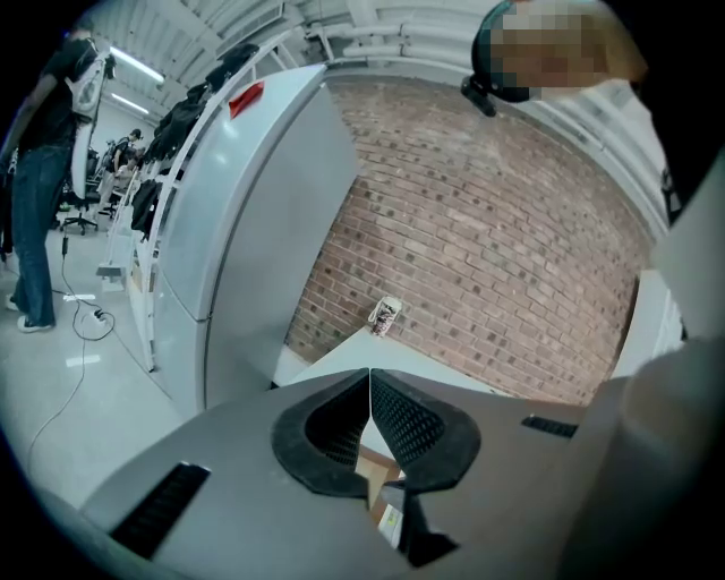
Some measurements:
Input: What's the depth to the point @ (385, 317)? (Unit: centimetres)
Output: Looks like 71.8 centimeters.
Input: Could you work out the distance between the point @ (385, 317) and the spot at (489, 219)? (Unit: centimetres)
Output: Approximately 70.4 centimeters.
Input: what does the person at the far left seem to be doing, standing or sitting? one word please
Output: standing
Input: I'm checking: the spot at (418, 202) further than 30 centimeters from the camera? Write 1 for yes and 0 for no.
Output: 1
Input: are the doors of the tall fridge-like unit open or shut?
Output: they look shut
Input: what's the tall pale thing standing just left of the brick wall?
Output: it looks like a fridge with a shiny, light-coloured door.
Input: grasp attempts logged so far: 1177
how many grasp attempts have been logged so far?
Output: 1177 attempts
